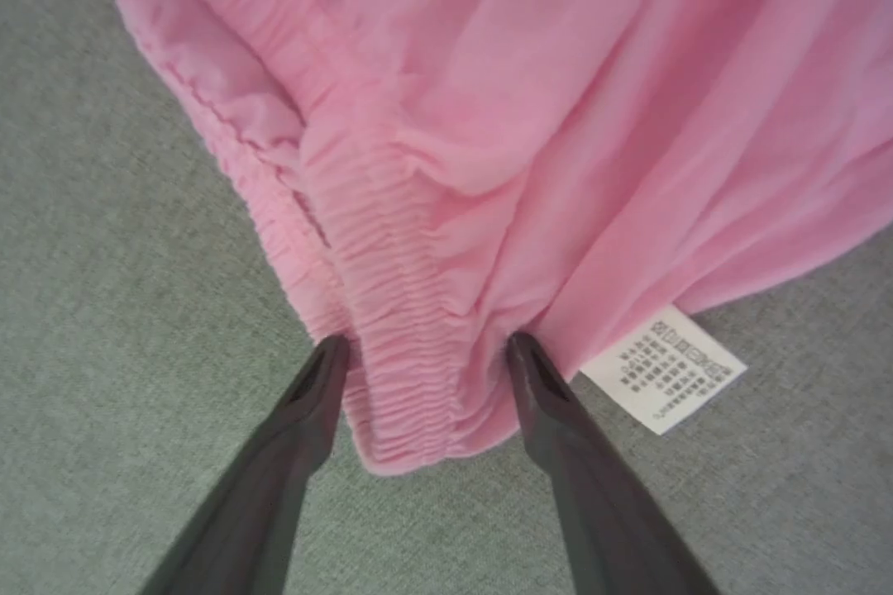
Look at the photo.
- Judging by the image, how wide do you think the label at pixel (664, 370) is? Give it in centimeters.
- roughly 2.9 centimeters
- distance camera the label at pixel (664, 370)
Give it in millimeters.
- roughly 106 millimeters
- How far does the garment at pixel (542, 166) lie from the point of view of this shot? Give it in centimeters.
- roughly 9.2 centimeters
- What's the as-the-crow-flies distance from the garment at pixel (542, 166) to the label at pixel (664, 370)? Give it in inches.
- roughly 2.5 inches
